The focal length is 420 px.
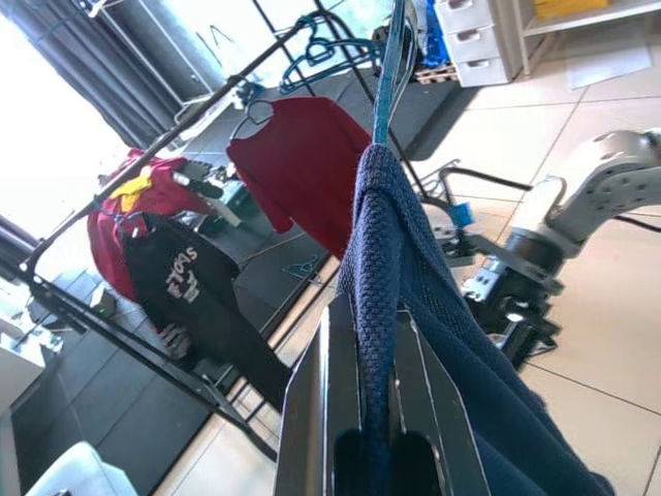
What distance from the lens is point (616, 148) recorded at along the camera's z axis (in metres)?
0.371

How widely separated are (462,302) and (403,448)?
0.232 feet

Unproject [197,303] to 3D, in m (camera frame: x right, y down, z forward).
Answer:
(-0.308, 0.130, 0.954)

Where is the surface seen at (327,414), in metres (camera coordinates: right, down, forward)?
(-0.001, 0.027, 0.067)

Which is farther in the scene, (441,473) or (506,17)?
(506,17)

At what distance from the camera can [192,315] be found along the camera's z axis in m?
0.950

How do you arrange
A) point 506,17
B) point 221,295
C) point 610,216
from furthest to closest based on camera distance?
point 506,17
point 221,295
point 610,216

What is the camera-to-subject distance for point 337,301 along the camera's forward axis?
0.300 ft

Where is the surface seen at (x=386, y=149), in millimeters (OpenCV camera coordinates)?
(16, -29, 126)

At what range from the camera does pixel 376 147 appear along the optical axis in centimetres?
10.0

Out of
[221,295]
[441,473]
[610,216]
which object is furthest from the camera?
[221,295]

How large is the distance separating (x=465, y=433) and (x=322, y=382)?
0.025m

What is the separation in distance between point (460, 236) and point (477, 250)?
2.7 centimetres

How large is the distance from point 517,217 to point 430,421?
1.302ft

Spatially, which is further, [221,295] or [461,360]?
[221,295]

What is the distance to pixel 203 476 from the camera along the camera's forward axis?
1.295m

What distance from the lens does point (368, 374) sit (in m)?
0.075

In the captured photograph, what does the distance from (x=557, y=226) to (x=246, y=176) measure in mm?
872

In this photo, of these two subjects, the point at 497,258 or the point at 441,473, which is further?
the point at 497,258

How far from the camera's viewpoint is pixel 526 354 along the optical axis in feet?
1.227

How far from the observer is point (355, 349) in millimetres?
78

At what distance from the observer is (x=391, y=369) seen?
7.5cm

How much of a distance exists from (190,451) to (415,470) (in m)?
1.549
